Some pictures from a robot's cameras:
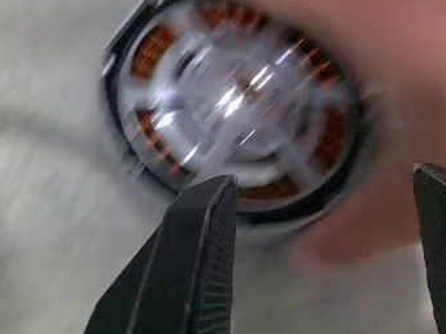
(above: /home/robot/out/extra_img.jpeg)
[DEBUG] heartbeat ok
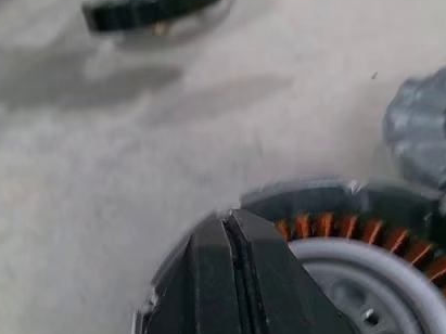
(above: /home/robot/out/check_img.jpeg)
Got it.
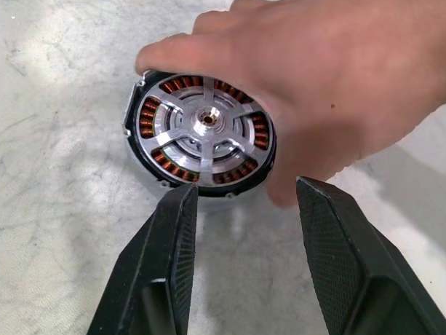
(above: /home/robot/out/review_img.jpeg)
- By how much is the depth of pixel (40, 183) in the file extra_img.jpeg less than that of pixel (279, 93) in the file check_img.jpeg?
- 46 mm
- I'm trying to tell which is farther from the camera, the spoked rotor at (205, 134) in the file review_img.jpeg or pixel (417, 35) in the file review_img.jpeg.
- the spoked rotor at (205, 134) in the file review_img.jpeg
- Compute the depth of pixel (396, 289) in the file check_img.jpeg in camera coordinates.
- ~102 mm
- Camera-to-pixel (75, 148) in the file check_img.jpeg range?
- ~206 mm
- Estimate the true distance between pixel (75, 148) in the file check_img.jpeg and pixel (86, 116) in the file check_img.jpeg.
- ~25 mm
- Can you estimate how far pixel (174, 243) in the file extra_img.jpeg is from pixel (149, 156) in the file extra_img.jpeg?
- ~76 mm
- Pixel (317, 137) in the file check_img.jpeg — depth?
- ~170 mm
